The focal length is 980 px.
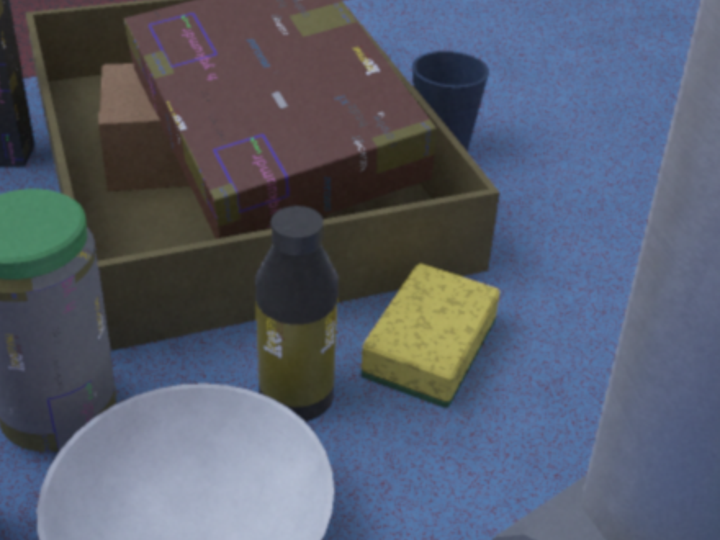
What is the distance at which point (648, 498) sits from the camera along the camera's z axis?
341mm

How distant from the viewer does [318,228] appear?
56.2cm

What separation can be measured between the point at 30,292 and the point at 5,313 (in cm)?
2.1

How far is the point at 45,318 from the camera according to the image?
21.21 inches

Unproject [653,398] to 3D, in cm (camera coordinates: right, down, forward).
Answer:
(9.5, 4.1, 32.1)

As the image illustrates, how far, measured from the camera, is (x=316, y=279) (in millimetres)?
574

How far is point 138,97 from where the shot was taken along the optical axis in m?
0.81

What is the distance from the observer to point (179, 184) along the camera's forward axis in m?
0.83

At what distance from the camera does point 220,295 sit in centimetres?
68.3

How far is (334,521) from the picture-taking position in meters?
0.58

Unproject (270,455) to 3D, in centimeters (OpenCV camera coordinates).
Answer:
(-5.3, 11.0, 59.2)

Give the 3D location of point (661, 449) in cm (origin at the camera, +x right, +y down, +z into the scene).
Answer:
(9.9, 5.9, 32.7)

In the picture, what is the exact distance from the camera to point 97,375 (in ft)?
1.94

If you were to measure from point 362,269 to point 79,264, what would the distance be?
0.768ft
